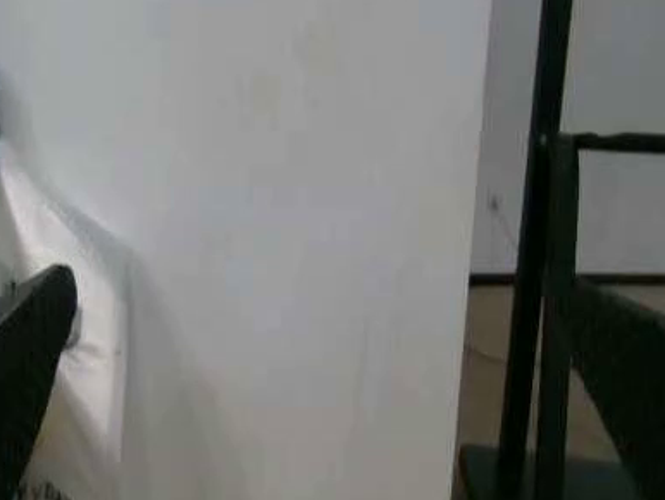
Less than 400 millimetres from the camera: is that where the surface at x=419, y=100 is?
no

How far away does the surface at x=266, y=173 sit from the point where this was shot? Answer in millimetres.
about 555 millimetres

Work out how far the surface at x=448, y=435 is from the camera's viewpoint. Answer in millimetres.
about 655 millimetres

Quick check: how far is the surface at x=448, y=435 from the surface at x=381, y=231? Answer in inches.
about 8 inches

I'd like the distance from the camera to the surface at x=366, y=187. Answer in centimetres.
about 59 centimetres

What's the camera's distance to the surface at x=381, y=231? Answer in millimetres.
about 603 millimetres

